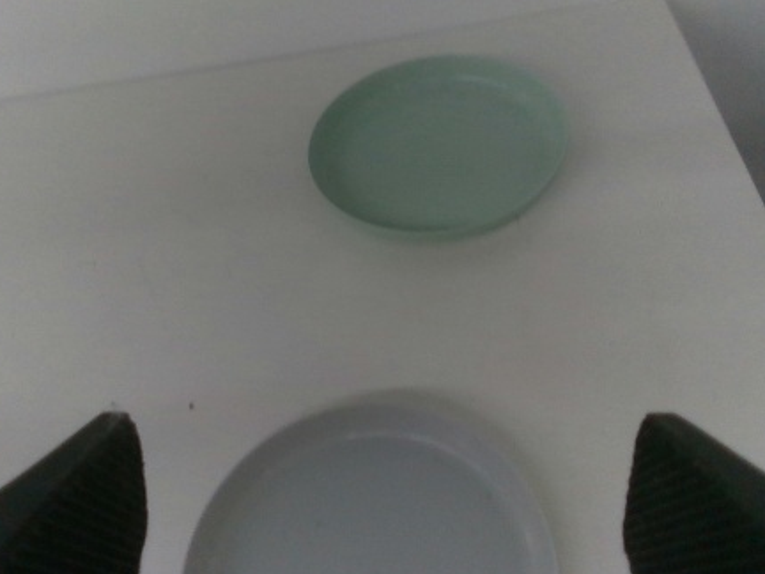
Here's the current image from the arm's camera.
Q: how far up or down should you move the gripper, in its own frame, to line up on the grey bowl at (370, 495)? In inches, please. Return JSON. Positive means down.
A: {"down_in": 7.3}
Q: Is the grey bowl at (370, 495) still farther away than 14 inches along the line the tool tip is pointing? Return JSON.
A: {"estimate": false}
